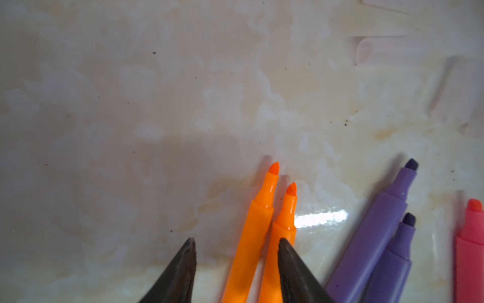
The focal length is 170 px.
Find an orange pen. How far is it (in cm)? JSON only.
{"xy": [261, 209], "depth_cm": 10.7}
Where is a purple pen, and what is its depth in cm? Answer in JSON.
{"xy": [348, 279], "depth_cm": 10.9}
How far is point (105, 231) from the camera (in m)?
0.11
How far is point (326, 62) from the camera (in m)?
0.11
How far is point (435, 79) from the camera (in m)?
0.11
